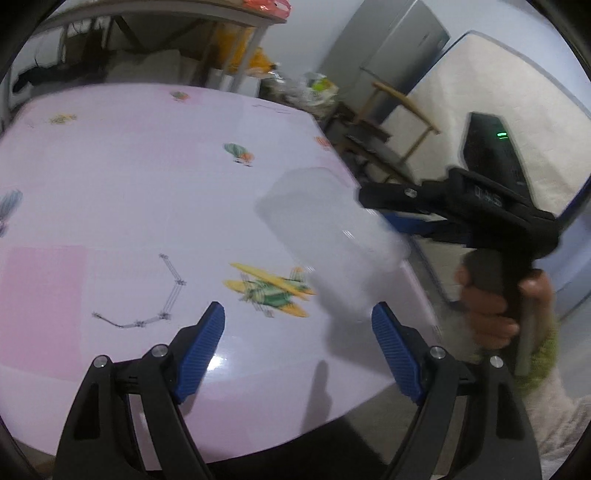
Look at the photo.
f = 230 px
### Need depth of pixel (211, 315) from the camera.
~98 mm.

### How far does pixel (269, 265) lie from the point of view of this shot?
~182 mm.

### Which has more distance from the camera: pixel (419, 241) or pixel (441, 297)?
Pixel (419, 241).

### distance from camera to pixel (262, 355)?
~134 mm.

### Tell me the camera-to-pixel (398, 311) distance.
~218 mm.

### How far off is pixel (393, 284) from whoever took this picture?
~242 mm.

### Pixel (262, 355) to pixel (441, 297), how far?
~1438 mm.

